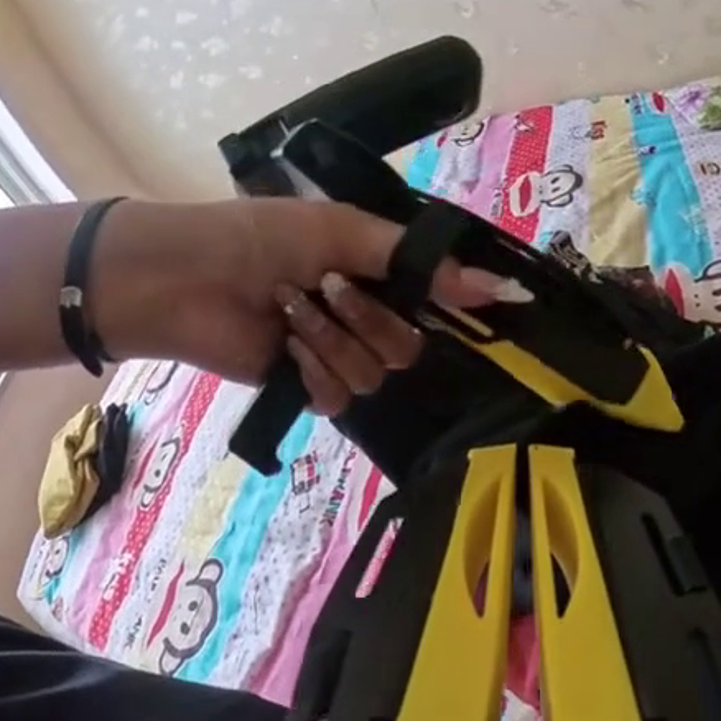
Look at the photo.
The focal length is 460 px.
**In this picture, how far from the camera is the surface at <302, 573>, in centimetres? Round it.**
63 cm.

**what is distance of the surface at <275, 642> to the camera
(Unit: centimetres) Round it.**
58 cm.

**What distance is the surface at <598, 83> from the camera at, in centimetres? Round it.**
120 cm.

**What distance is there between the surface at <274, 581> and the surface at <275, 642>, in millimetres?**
94 mm.

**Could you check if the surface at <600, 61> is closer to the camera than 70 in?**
Yep.

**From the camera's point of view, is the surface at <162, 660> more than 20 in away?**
Yep.

